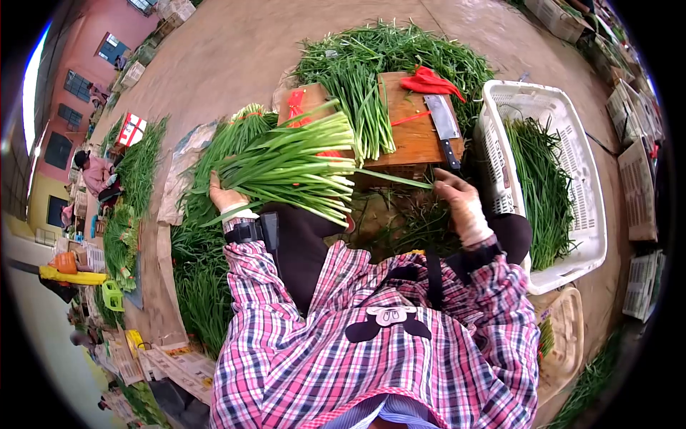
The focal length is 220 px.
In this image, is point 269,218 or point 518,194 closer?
point 269,218

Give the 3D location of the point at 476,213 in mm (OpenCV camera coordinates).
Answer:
(241, 19, 325)

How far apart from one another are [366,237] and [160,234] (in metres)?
1.088

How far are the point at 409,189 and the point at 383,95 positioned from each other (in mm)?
396

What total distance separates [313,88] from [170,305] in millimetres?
1606

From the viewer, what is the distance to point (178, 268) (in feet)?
2.890

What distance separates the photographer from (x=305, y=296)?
1.546ft

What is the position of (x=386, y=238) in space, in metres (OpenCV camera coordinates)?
(0.197, 0.144, 0.854)

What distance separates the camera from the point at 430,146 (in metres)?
0.577

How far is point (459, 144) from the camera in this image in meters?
0.562

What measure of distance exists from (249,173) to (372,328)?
0.319 metres

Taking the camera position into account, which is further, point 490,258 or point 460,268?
point 460,268

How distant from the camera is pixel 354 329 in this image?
273 millimetres

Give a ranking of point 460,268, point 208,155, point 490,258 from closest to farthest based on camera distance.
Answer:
point 490,258
point 460,268
point 208,155

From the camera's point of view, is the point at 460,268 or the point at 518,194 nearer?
the point at 460,268

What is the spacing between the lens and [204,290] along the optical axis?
0.727 meters

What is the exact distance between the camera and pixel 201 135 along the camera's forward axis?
1138 millimetres

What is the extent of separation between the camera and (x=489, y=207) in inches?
26.83

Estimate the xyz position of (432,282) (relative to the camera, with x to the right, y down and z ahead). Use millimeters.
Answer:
(199, 169, 408)

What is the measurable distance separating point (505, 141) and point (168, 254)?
1.437m

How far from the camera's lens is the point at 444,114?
1.916 ft

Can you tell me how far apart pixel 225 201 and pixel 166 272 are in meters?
0.886

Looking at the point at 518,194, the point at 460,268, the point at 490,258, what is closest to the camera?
the point at 490,258
